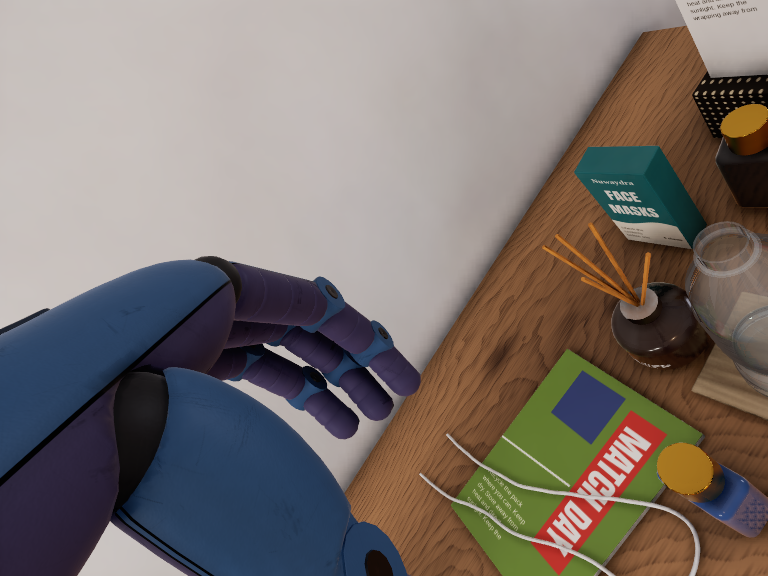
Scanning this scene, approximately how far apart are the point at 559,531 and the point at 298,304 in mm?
390

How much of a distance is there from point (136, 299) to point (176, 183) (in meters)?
0.394

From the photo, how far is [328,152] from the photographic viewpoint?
0.509 meters

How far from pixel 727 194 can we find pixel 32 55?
620mm

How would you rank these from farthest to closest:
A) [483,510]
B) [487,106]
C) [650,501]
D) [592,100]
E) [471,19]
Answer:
[592,100]
[487,106]
[471,19]
[483,510]
[650,501]

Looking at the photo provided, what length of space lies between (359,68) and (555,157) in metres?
0.309

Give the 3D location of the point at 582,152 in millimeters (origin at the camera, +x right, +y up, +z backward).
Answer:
(260, 178, -638)

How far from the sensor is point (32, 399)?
0.218 ft

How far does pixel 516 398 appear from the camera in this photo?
53.6 centimetres

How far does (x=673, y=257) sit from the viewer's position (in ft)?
1.586

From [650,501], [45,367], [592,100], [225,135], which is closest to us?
[45,367]

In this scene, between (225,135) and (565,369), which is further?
(565,369)

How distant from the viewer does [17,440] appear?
0.062 metres

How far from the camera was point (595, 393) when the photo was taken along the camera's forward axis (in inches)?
18.43

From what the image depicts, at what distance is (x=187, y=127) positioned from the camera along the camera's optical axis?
0.440 metres

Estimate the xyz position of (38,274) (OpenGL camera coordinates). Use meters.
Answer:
(-0.298, 0.012, -0.419)

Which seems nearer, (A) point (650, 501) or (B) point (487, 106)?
(A) point (650, 501)

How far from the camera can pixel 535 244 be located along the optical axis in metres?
0.621

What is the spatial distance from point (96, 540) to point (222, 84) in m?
0.446

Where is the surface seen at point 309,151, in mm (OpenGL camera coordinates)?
(-76, 140, -499)

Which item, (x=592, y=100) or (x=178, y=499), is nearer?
(x=178, y=499)

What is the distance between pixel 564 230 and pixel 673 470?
34.5 cm

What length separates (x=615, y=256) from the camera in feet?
1.741
